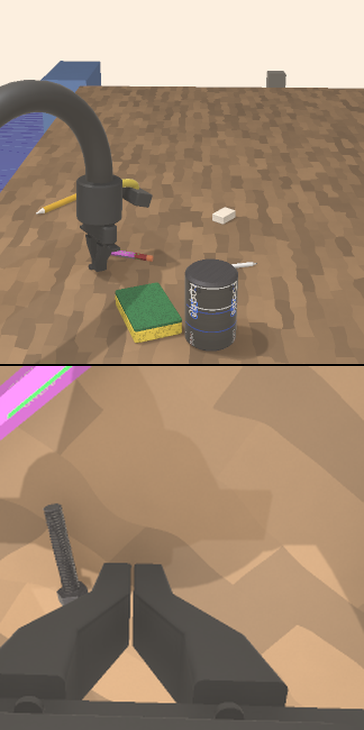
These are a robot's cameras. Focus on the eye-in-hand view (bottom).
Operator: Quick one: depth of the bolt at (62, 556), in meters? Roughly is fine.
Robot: 0.12 m
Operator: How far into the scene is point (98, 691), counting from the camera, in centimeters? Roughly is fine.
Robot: 15 cm
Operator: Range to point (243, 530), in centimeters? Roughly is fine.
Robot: 13 cm
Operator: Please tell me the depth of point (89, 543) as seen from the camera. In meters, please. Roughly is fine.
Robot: 0.12 m
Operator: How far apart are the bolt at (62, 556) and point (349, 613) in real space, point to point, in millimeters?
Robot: 109 mm
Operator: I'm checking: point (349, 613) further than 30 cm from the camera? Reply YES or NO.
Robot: NO
